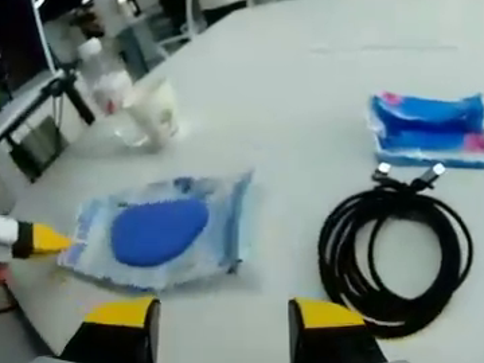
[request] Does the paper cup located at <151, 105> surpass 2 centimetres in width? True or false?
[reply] True
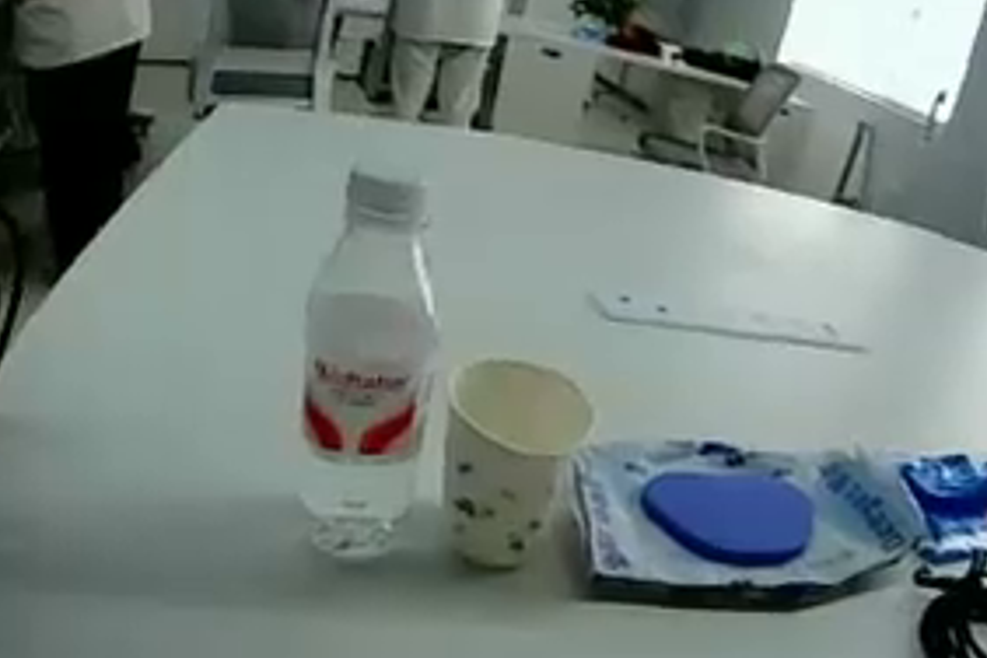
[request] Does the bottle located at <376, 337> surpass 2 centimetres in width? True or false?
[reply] True
